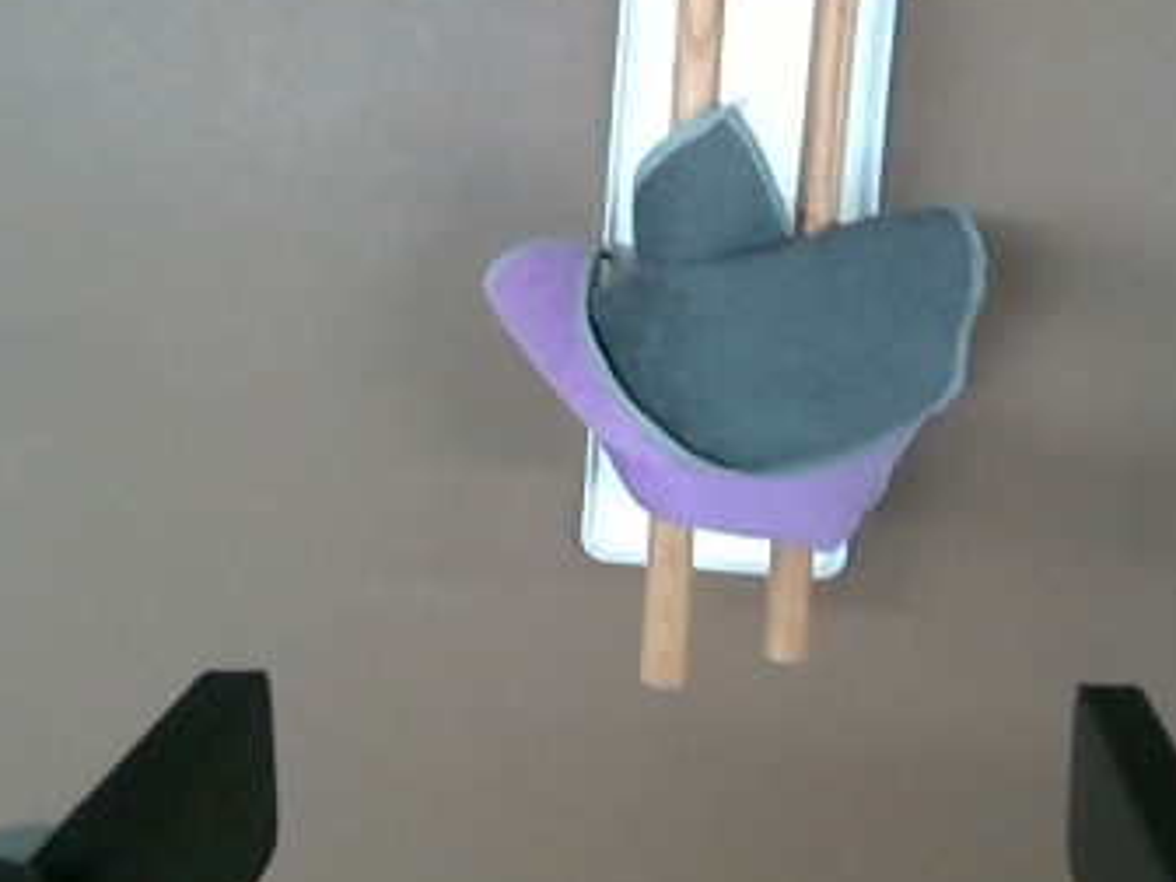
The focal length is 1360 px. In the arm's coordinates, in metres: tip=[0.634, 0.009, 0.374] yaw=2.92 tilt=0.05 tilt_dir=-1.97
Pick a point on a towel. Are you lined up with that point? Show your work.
Towel: at (775, 358)
Where the gripper would land: (723, 426)
Error right in the picture ≈ 0.016 m
Error up in the picture ≈ 0.019 m
Picture right, in the arm's axes = (cos(yaw), sin(yaw)) = (cos(2.92), sin(2.92)) = (-0.976, 0.220)
Picture up, in the arm's axes = (-sin(yaw), cos(yaw)) = (-0.220, -0.976)
Move = error right × picture right + error up × picture up = 0.016 × (-0.976, 0.220) + 0.019 × (-0.220, -0.976) = (-0.020, -0.015) m
New position = tip + move = (0.634, 0.009) + (-0.020, -0.015) = (0.614, -0.006) m
Length of the move = √((-0.020)² + (-0.015)²) = 0.025 m
Lined up (within 0.02 m)? 0.025 ≥ 0.02, so no
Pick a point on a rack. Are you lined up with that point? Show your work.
Rack: at (754, 40)
Where the gripper would land: (723, 426)
Error right in the picture ≈ 0.012 m
Error up in the picture ≈ 0.130 m
Picture right, in the arm's axes = (cos(yaw), sin(yaw)) = (cos(2.92), sin(2.92)) = (-0.976, 0.220)
Picture up, in the arm's axes = (-sin(yaw), cos(yaw)) = (-0.220, -0.976)
Move = error right × picture right + error up × picture up = 0.012 × (-0.976, 0.220) + 0.130 × (-0.220, -0.976) = (-0.040, -0.124) m
New position = tip + move = (0.634, 0.009) + (-0.040, -0.124) = (0.594, -0.115) m
Length of the move = √((-0.040)² + (-0.124)²) = 0.130 m
Lined up (within 0.02 m)? 0.130 ≥ 0.02, so no
